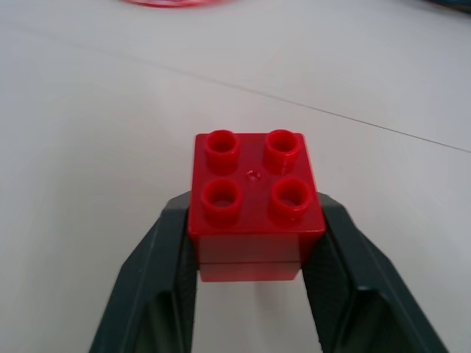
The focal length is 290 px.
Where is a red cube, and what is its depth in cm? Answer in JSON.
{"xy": [255, 199], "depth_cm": 7.1}
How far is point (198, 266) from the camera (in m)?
0.079
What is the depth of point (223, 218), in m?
0.065
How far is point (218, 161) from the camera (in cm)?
7.5
